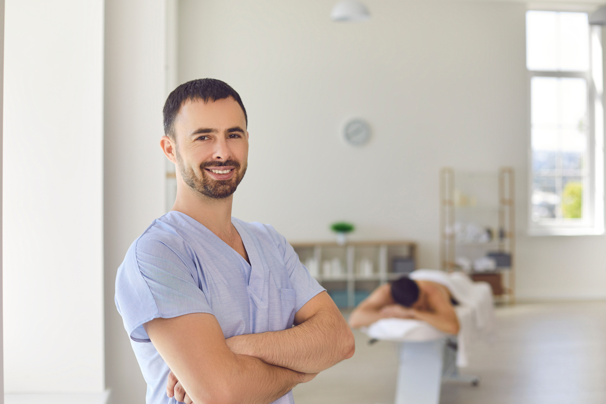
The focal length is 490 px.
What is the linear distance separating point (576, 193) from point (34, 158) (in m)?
6.18

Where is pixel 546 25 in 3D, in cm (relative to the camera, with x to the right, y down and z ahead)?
(294, -213, 597)

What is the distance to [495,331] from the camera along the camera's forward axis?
3.46 m

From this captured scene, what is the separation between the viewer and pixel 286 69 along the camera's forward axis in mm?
5441

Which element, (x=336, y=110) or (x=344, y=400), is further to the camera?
(x=336, y=110)

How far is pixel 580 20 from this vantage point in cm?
603

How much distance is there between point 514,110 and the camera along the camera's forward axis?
585 cm

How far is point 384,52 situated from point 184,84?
16.1ft

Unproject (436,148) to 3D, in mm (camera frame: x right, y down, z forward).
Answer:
(1552, -615, 5723)

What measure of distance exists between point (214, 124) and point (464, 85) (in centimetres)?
530

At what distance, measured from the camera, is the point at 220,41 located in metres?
5.34

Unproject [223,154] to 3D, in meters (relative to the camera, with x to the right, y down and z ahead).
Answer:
(-0.16, -0.10, 1.01)

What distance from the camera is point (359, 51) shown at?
5559 mm

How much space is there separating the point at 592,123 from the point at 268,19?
13.4 ft

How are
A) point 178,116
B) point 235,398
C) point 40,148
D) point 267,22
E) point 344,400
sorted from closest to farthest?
point 235,398 → point 178,116 → point 40,148 → point 344,400 → point 267,22

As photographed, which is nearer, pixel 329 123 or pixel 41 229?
pixel 41 229

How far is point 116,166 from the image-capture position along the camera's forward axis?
5.08 ft

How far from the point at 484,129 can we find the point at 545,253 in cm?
165

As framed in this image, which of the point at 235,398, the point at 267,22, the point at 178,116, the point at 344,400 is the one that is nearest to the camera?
the point at 235,398

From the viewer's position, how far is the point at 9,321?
1.46m

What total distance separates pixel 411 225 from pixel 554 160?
2000 mm

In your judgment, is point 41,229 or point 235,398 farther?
point 41,229

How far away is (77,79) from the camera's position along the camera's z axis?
1.48 metres
